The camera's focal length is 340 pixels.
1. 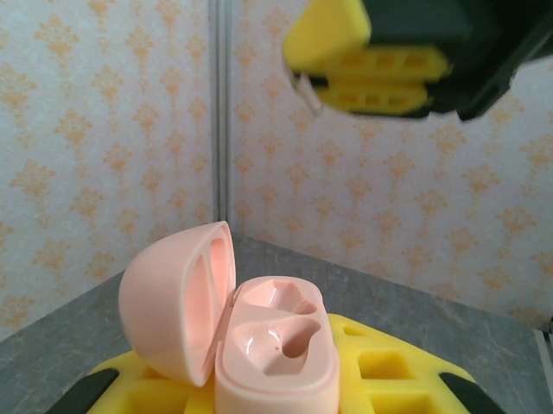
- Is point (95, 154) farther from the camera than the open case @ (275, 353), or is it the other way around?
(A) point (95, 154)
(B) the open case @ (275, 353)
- A
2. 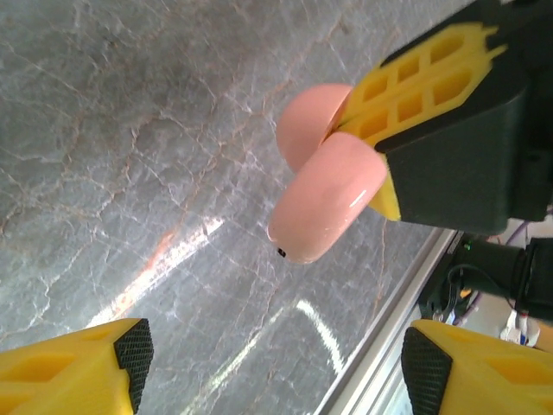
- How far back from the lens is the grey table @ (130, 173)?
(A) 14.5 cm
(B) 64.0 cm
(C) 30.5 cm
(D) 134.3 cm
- A
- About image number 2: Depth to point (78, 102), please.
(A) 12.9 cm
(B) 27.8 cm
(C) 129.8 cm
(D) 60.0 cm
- A
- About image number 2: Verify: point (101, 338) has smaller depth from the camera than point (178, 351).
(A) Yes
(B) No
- A
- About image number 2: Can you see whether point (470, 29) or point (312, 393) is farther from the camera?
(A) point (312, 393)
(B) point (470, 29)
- A
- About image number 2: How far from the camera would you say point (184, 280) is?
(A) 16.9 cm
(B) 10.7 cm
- A
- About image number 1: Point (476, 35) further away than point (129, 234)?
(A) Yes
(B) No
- B
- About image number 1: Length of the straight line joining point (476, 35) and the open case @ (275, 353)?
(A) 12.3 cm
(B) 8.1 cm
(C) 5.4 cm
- A
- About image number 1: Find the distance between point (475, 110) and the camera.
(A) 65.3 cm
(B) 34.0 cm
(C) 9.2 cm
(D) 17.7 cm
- D
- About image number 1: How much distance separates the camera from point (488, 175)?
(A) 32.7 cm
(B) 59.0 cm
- B
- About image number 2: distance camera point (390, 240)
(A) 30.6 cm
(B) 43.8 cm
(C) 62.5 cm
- A
